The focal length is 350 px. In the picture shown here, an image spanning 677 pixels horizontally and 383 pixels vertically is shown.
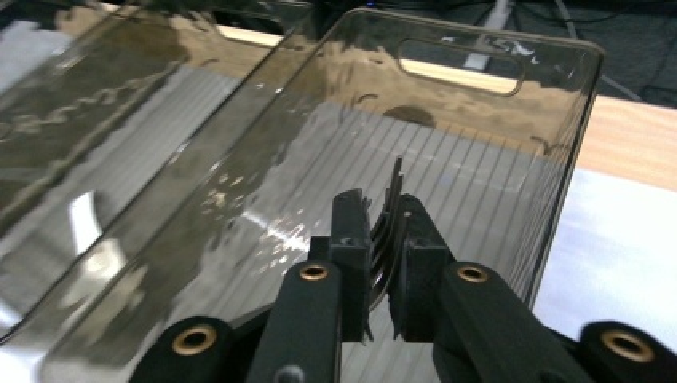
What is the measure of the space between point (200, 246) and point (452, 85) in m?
0.197

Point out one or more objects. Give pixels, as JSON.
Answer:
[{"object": "steel fork", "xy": [388, 229]}]

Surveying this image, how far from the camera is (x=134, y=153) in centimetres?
30.1

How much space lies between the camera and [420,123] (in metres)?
0.266

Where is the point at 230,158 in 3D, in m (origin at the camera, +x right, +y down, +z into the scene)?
(-0.057, -0.017, 0.185)

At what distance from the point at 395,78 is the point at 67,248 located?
276mm

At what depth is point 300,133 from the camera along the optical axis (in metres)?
0.235

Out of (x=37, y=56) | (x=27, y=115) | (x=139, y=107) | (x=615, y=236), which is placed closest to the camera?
(x=615, y=236)

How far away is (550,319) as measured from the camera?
179 millimetres

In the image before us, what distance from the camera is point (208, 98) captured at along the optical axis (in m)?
0.327

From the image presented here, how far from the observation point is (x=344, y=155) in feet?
0.857

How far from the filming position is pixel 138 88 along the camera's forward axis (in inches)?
12.57

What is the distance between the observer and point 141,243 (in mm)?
177

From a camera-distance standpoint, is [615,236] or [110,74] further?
[110,74]

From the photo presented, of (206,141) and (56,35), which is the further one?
(56,35)

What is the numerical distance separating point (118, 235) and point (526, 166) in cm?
24.3

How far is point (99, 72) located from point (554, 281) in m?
0.364

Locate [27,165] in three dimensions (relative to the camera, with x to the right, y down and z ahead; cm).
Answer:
(-24.2, -2.1, 26.9)
